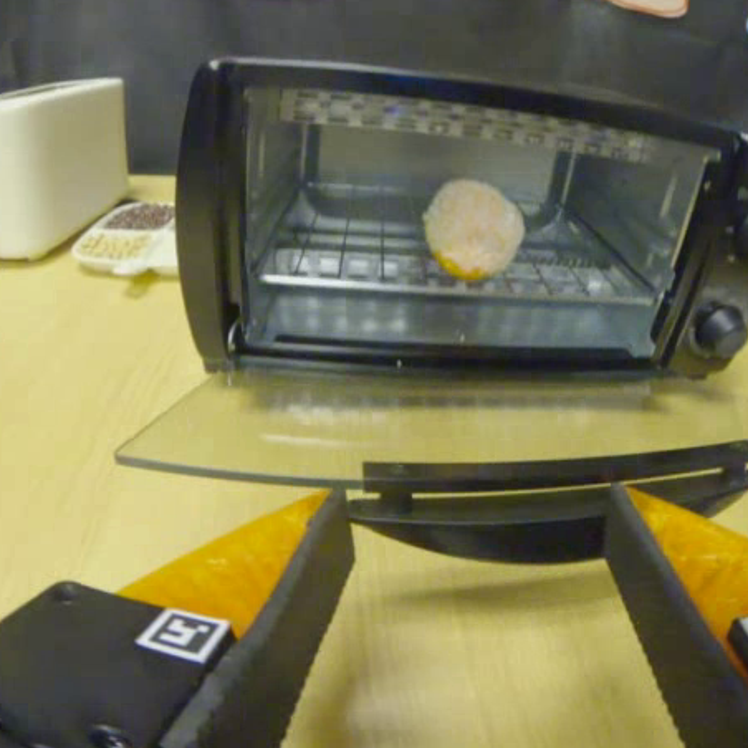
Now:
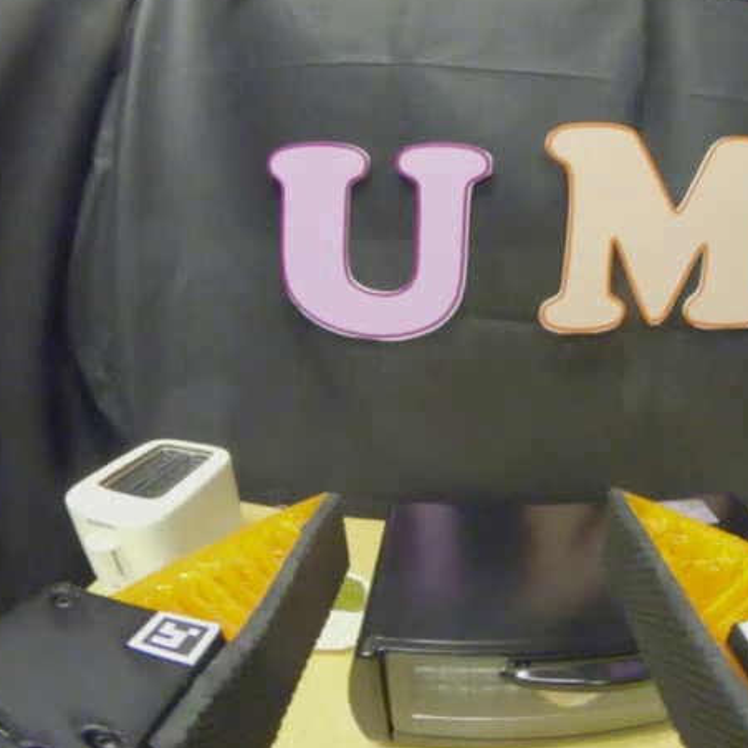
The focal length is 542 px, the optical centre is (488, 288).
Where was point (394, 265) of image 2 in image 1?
out of view
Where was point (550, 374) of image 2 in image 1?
[461, 25]
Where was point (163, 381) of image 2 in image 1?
[68, 56]
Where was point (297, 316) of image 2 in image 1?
out of view
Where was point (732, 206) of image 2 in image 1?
out of view
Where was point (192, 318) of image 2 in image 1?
out of view
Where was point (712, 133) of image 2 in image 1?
out of view
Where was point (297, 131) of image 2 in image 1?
out of view
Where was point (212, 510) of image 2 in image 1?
[99, 127]
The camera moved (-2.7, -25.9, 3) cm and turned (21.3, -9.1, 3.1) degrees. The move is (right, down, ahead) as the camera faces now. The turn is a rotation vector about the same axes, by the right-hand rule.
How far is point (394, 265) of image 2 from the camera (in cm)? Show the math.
In image 1: out of view, so can't triangulate
Depth by eye: about 69.5 cm
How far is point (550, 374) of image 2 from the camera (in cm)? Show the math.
In image 1: (461, 25)
Lens distortion: too large to triangulate
Depth by eye: about 71.0 cm
